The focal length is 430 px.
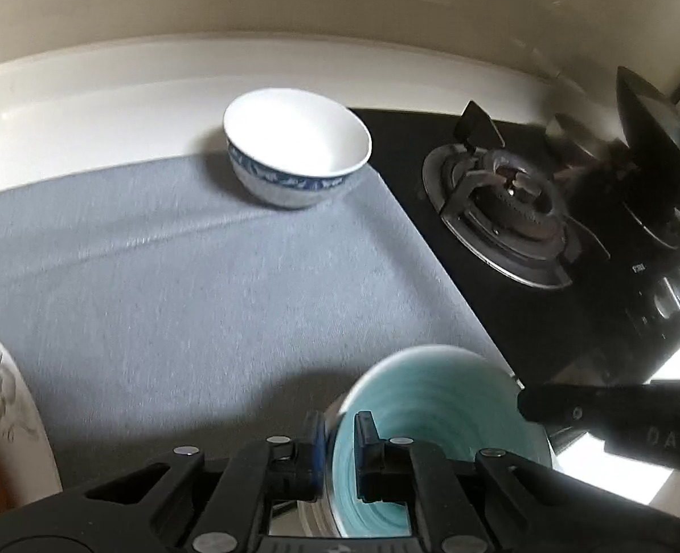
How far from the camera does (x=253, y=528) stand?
2.40 inches

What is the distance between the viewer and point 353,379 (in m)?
0.257

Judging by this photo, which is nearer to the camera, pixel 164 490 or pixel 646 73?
pixel 164 490

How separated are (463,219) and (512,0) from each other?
402mm

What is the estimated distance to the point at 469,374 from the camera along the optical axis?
20.0 cm

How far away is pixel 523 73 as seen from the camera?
63.9 centimetres

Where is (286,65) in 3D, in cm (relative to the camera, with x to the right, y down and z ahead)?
(-6.3, -25.0, 45.6)

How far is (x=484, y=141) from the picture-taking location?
45.3 centimetres

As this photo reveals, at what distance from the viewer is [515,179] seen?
0.404 meters

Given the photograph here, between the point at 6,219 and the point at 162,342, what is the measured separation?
0.169 m

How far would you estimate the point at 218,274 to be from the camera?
0.274 meters

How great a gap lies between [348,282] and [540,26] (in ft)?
1.925

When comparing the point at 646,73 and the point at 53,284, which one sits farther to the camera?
the point at 646,73

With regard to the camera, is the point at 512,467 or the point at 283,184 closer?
the point at 512,467

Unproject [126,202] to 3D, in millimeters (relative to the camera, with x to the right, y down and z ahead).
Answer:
(-159, -58, 287)

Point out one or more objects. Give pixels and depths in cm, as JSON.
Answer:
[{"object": "black stove", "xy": [571, 301], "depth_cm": 37.5}, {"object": "white bowl", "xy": [298, 150], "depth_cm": 34.2}, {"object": "counter", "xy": [69, 102], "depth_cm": 35.3}, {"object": "grey mat", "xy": [172, 280], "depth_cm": 26.2}, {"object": "teal bowl", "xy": [434, 415], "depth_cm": 20.5}]

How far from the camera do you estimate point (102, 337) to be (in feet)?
0.739

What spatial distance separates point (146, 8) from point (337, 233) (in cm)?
31.1
